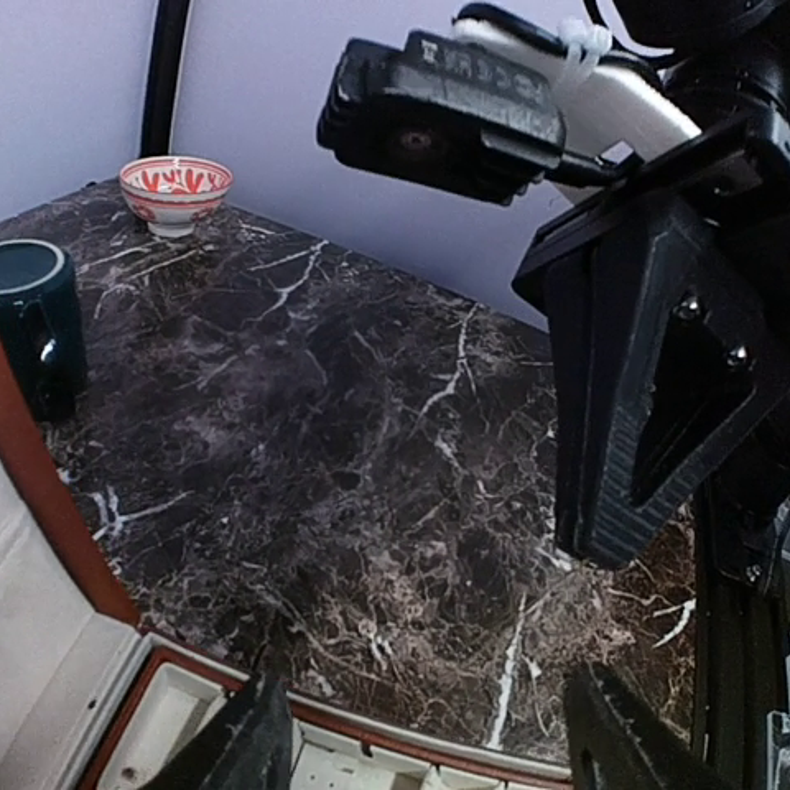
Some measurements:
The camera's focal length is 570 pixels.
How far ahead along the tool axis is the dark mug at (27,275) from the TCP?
The dark mug at (27,275): 205 millimeters.
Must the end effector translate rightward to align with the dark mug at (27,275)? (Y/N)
N
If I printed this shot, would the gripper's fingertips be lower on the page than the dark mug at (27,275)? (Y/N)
Y.
